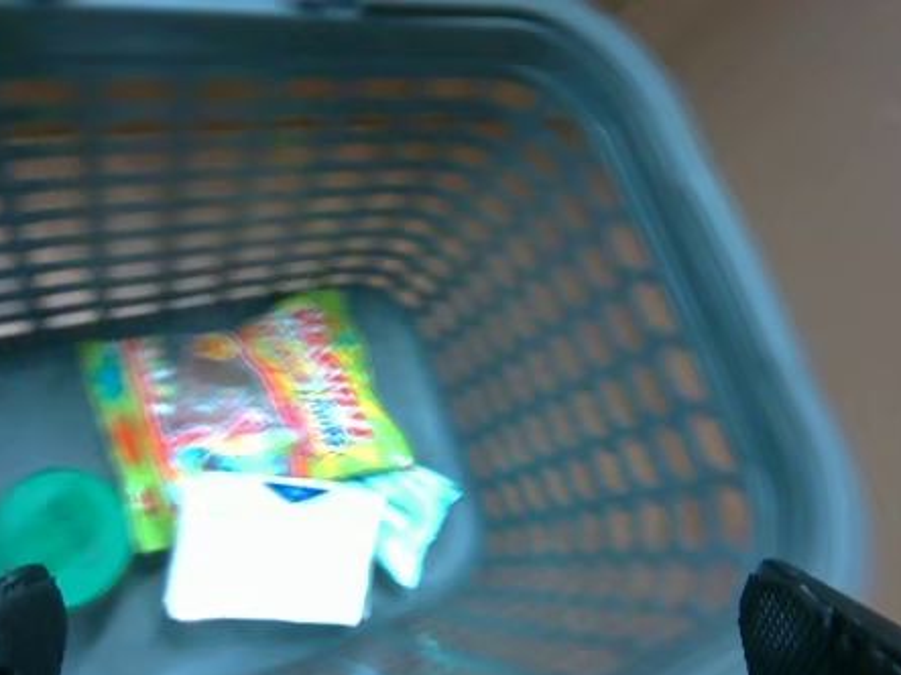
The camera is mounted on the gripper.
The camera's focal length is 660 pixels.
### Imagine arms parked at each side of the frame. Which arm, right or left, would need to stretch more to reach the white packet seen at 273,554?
right

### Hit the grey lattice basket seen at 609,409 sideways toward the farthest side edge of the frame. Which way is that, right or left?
left

